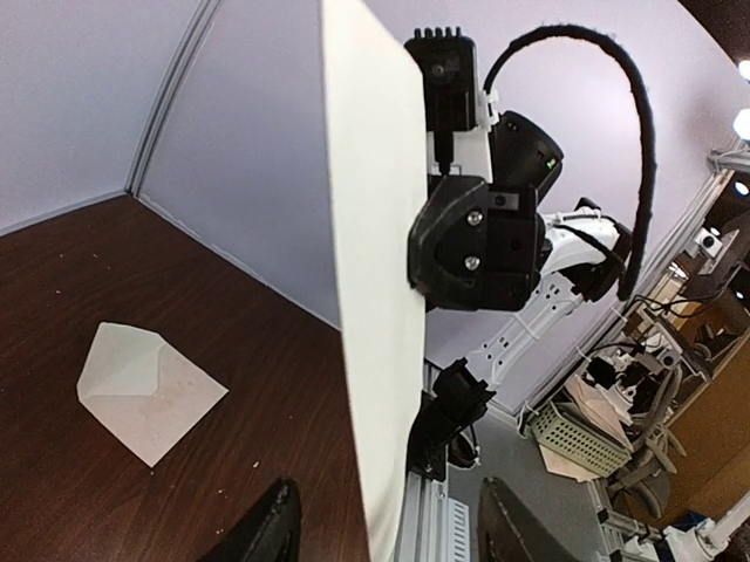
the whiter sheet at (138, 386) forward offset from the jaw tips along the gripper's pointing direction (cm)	25
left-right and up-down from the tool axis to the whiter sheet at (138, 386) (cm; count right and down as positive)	(-29, 18)
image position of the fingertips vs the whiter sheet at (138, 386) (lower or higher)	lower
